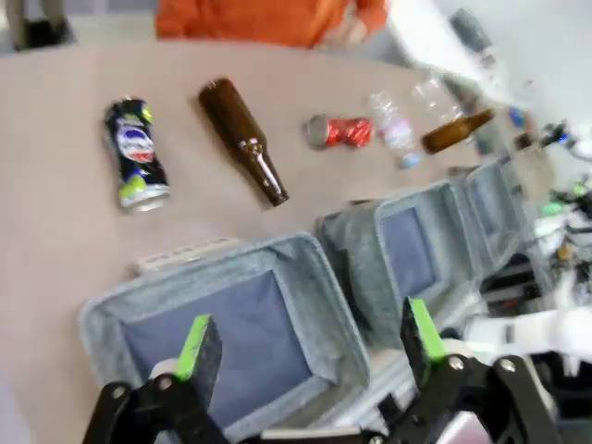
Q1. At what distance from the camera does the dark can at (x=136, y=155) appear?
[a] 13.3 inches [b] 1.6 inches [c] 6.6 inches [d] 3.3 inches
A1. [a]

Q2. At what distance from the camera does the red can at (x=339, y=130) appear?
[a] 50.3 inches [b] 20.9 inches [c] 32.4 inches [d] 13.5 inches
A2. [b]

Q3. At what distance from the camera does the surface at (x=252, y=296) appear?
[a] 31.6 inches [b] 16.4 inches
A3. [b]

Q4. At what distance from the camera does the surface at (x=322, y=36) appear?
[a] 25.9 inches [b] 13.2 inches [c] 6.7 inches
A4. [a]

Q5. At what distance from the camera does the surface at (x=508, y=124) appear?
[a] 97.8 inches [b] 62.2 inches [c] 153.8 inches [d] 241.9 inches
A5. [b]

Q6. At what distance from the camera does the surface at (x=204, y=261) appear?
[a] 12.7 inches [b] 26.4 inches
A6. [a]

